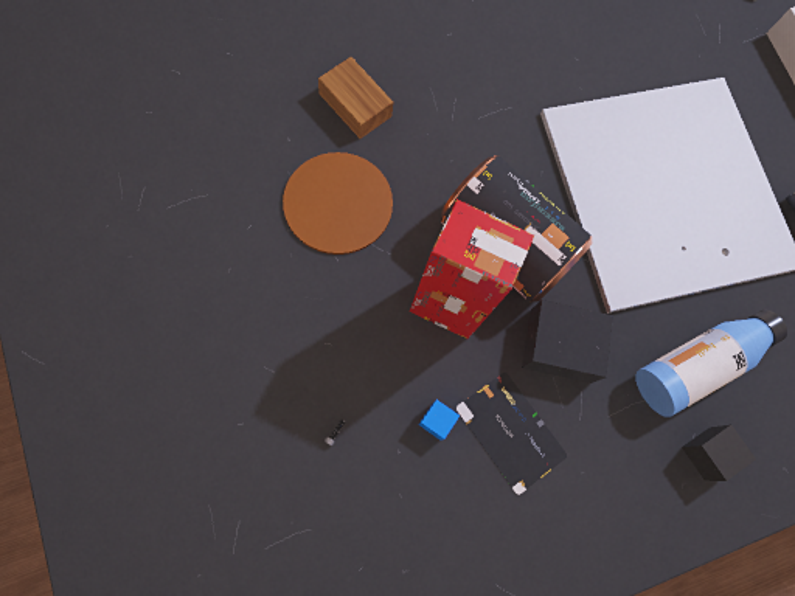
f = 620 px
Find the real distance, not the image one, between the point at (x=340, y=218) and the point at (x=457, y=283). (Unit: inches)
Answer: 6.7 inches
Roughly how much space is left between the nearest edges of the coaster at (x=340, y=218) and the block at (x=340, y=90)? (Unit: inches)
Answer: 0.7 inches
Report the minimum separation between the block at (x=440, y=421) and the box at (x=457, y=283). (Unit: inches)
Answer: 2.4 inches
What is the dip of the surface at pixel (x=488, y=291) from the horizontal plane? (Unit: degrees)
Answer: 90°
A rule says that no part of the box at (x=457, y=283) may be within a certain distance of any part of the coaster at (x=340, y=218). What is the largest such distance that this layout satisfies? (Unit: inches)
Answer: 2.1 inches
